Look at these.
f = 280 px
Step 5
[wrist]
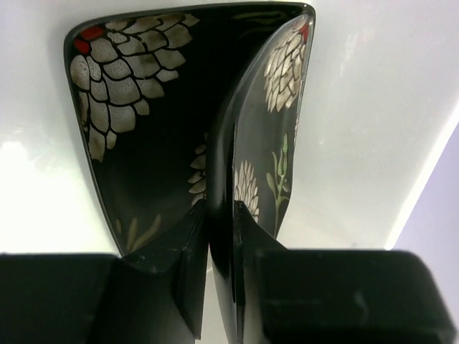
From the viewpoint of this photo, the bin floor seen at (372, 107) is 22cm away.
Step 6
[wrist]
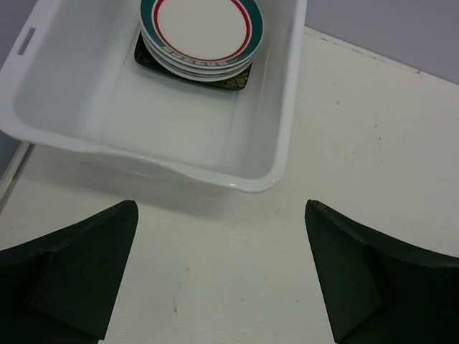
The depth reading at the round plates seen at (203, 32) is 45cm.
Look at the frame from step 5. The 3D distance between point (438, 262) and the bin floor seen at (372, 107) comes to 17cm.
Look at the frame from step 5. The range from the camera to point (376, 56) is 20cm.
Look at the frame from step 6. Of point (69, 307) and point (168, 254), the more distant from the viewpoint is point (168, 254).
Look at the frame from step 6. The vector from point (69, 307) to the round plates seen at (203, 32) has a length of 45cm.
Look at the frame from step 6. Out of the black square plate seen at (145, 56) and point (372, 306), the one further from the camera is the black square plate seen at (145, 56).
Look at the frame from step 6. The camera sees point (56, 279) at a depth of 8cm.
